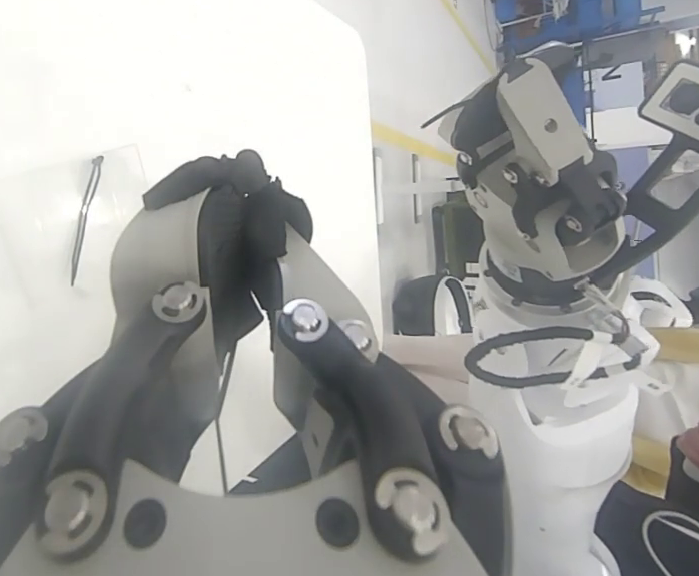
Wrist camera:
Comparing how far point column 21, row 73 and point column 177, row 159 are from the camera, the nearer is point column 21, row 73.
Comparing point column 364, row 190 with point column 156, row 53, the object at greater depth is point column 364, row 190.
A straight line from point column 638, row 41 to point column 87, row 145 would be 7565 millimetres long.
